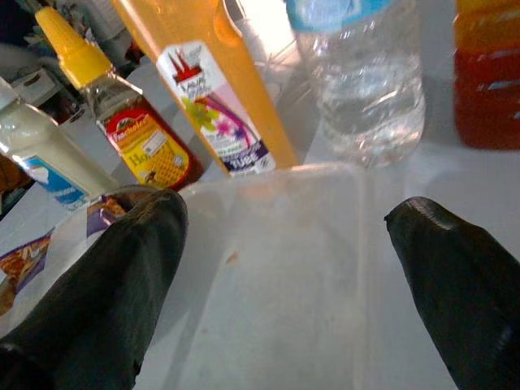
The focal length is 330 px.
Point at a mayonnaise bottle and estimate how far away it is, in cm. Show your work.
Pixel: (33, 141)
Opposite edges: (25, 171), (60, 130)
Size in pixels = √((60 − 25)² + (171 − 130)²) = 54 px
Actual size ≈ 4.5 cm
Depth = focal length × actual size / size in pixels = 330 × 4.5 / 54 = 27.5 cm
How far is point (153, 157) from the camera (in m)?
0.260
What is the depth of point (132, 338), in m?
0.066
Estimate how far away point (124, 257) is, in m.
0.065
